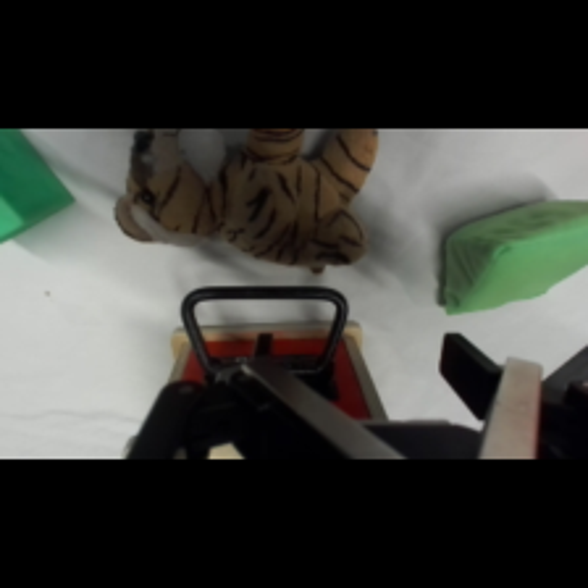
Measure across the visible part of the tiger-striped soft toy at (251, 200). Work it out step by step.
True size ≈ 13.7 cm
Edges: (119, 200), (350, 200)
Apparent size = 350 − 119 = 231 px
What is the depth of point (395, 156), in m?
0.21
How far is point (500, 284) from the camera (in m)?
0.21
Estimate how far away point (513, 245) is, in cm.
17.8
